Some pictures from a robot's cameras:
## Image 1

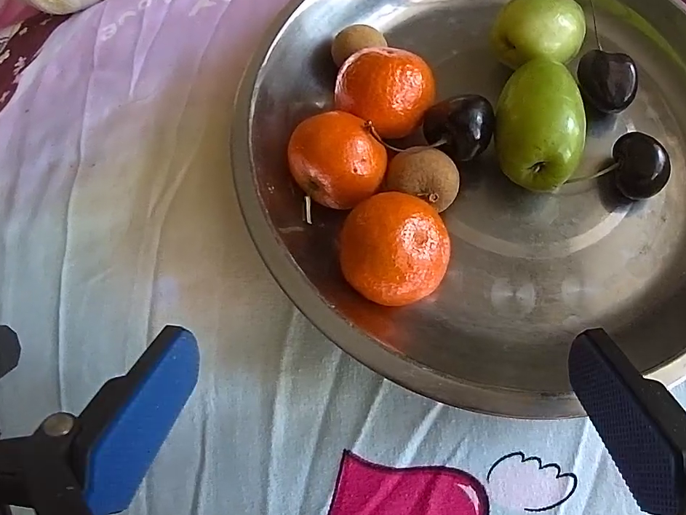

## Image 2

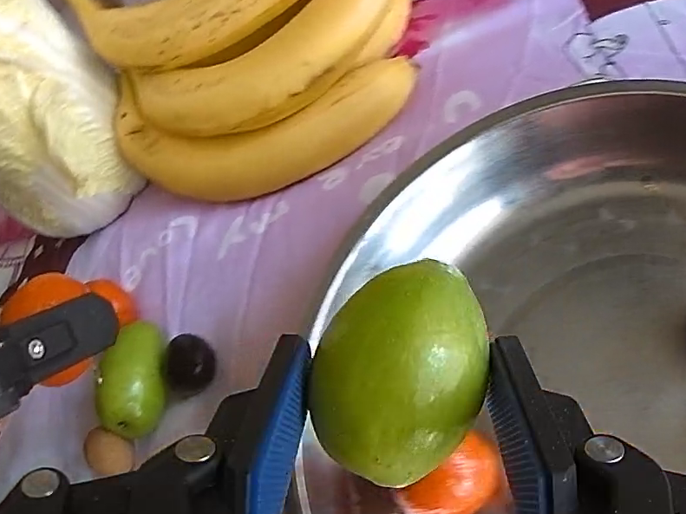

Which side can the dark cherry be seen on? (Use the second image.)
left
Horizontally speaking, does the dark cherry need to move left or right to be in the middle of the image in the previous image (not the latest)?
left
